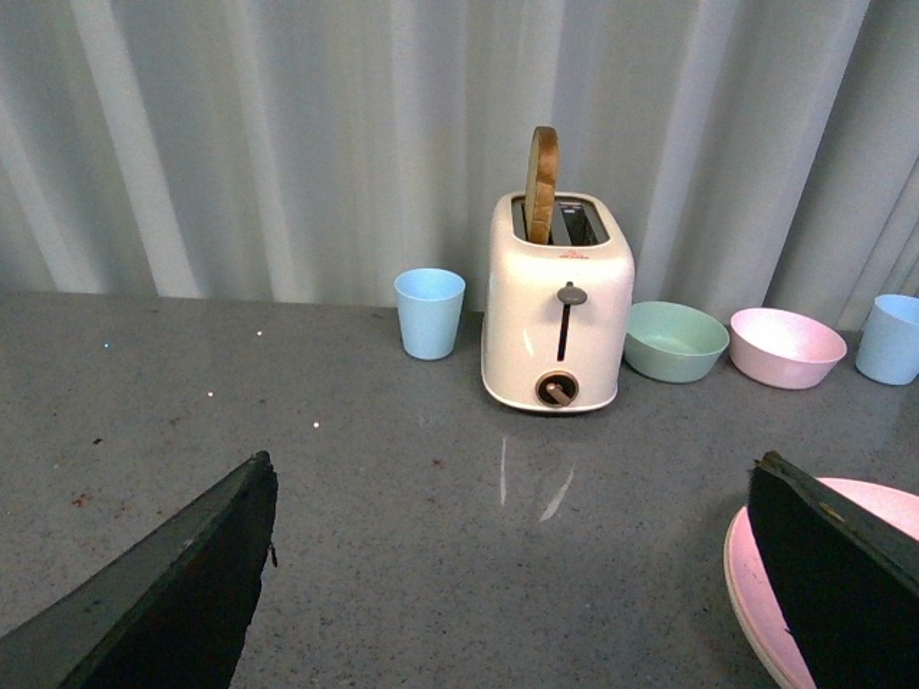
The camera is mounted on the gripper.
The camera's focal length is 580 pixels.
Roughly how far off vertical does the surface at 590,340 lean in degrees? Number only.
3
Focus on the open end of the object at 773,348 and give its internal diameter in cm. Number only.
12
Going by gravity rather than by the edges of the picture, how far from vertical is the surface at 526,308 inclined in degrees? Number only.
0
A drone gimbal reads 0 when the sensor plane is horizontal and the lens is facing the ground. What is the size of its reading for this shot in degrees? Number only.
60
